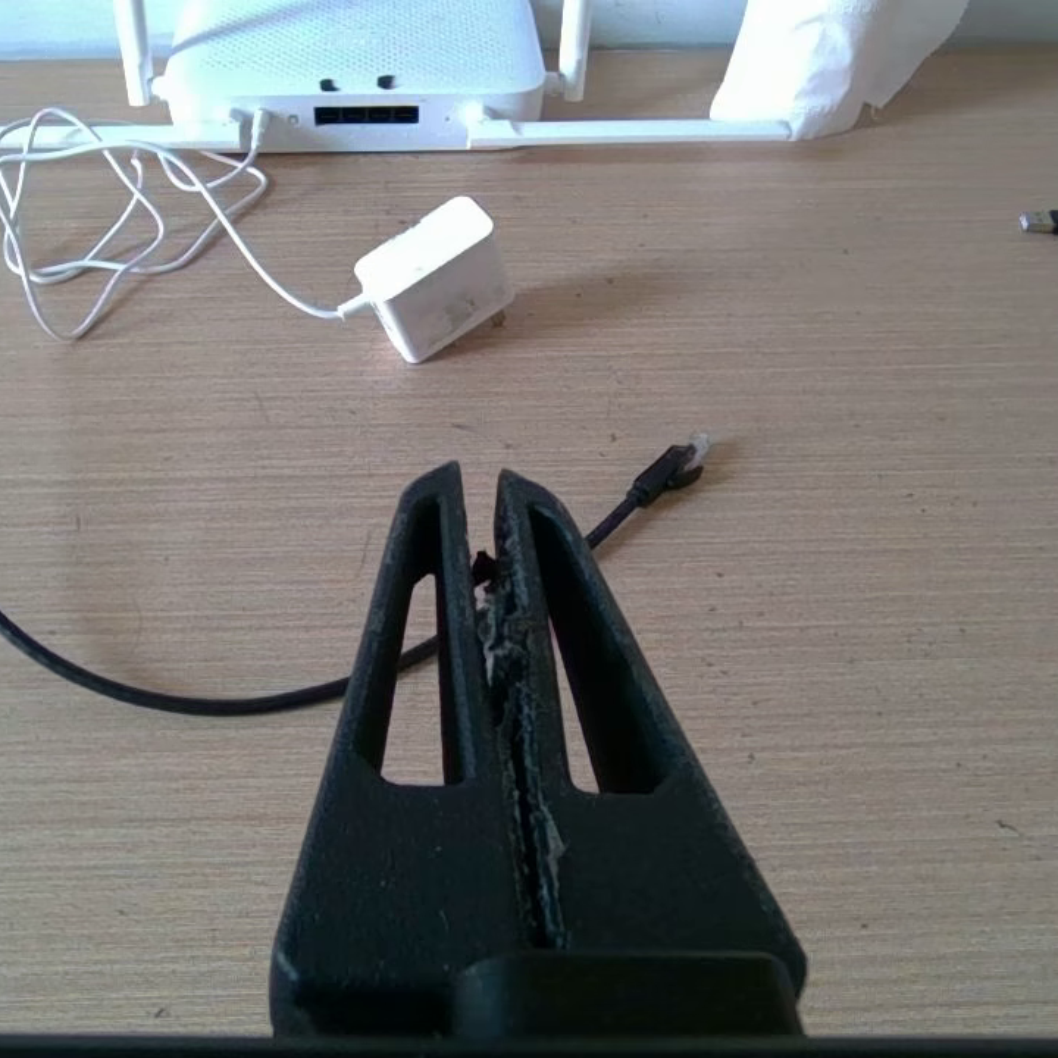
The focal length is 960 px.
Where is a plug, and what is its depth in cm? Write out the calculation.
Pixel: (431, 276)
Edges: (377, 318), (496, 241)
Size in the image = sqrt((496 - 377)^2 + (318 - 241)^2) = 142 px
Physical size: about 5.6 cm
Distance = focal length * physical size / size in the image = 960 * 5.6 / 142 = 37.9 cm
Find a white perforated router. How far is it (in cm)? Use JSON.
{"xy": [378, 75], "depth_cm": 50.5}
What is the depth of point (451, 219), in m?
0.383
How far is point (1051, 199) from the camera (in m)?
0.494
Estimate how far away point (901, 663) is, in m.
0.323
